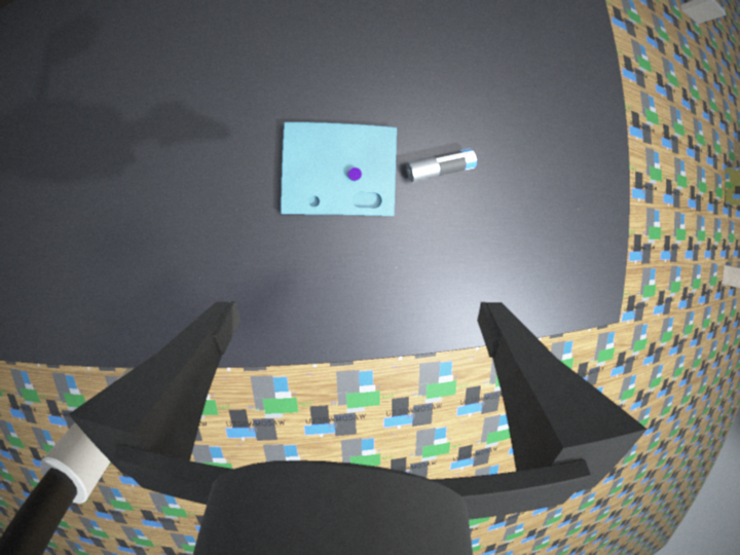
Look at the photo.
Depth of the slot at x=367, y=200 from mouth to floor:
0.007 meters
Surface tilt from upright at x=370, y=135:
90°
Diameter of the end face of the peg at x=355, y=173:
0.013 meters
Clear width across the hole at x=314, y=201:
0.011 meters
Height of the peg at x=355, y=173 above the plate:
0.006 meters
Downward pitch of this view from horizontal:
75°
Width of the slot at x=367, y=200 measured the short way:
0.015 meters
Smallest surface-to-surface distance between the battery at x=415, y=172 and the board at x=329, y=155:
0.012 meters
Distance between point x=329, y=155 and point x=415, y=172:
0.083 meters
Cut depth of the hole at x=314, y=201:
0.007 meters
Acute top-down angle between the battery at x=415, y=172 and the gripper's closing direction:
15°
